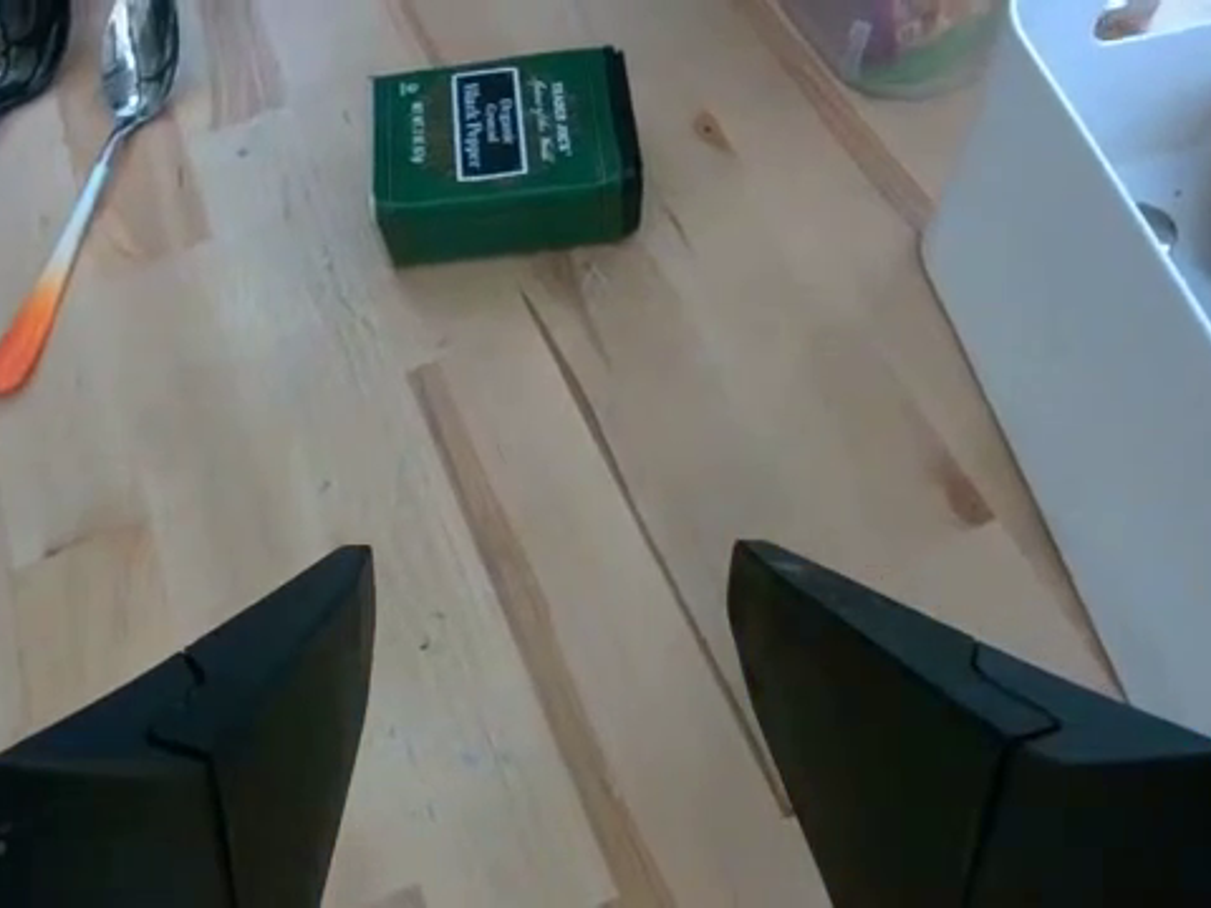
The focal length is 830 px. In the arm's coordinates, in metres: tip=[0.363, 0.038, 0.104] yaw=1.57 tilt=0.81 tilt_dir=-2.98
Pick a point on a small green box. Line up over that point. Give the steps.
Small green box: pixel (508, 152)
Spot straight below the gripper: (610, 707)
Offset right in the image ≈ -0.019 m
Offset up in the image ≈ 0.157 m
Image right, in the arm's axes = (cos(yaw), sin(yaw)) = (cos(1.57), sin(1.57)) = (0.001, 1.000)
Image up, in the arm's axes = (-sin(yaw), cos(yaw)) = (-1.000, 0.001)
Move = offset right × image right + offset up × image up = -0.019 × (0.001, 1.000) + 0.157 × (-1.000, 0.001) = (-0.157, -0.019) m
New position = tip + move = (0.363, 0.038) + (-0.157, -0.019) = (0.206, 0.019) m
Length of the move = √((-0.157)² + (-0.019)²) = 0.158 m
Lined up before the move (within 0.02 m)? 0.158 ≥ 0.02, so no
